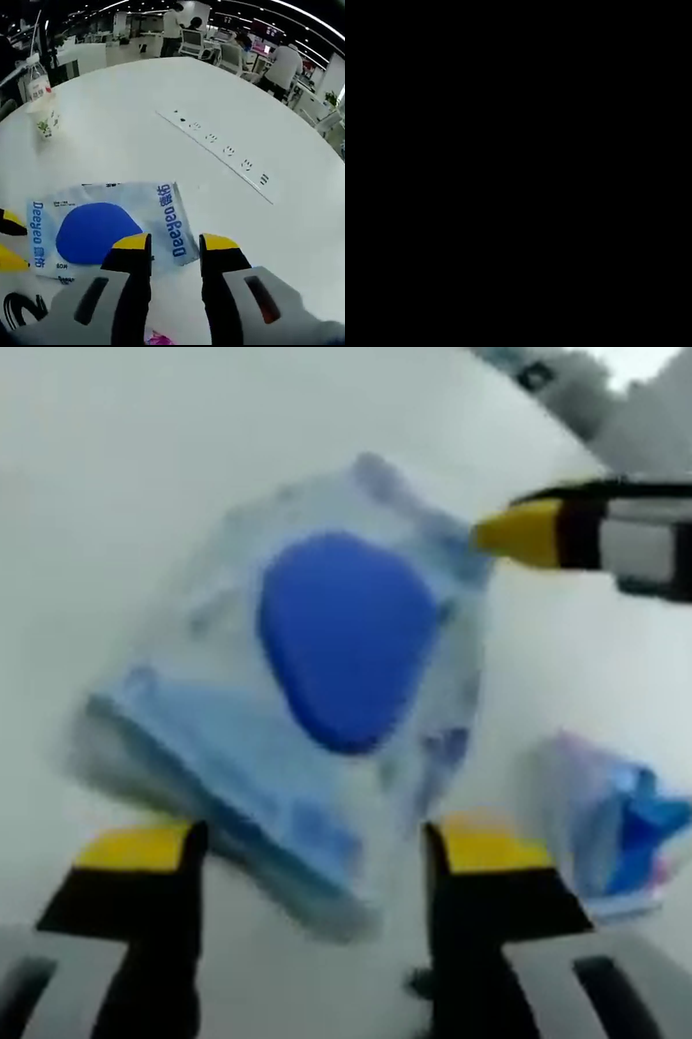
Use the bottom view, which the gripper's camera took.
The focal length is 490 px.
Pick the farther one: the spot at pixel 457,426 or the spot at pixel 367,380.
That would be the spot at pixel 457,426.

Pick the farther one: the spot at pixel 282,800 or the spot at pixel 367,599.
That would be the spot at pixel 367,599.

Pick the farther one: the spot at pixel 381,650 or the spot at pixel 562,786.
That would be the spot at pixel 562,786.

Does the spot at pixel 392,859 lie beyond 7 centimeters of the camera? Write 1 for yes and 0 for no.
1

